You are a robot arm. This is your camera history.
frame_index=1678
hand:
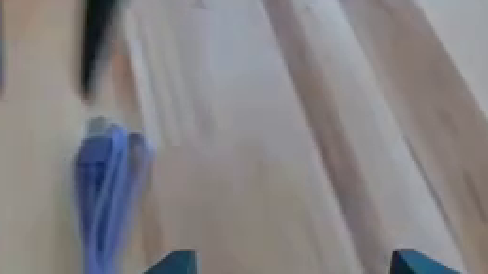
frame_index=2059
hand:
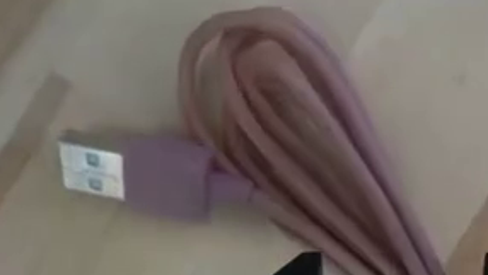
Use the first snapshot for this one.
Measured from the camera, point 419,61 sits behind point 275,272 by 6 centimeters.
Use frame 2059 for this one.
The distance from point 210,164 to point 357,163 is 3 centimeters.
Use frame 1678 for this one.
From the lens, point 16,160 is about 35 centimeters away.
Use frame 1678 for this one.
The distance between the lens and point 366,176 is 31 centimeters.
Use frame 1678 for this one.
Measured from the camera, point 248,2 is 40 centimeters away.
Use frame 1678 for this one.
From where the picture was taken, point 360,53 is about 36 centimeters away.
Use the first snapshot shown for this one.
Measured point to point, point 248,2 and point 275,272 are 18 centimeters apart.
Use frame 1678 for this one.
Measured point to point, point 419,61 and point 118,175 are 18 centimeters apart.
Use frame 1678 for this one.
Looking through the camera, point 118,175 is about 32 centimeters away.
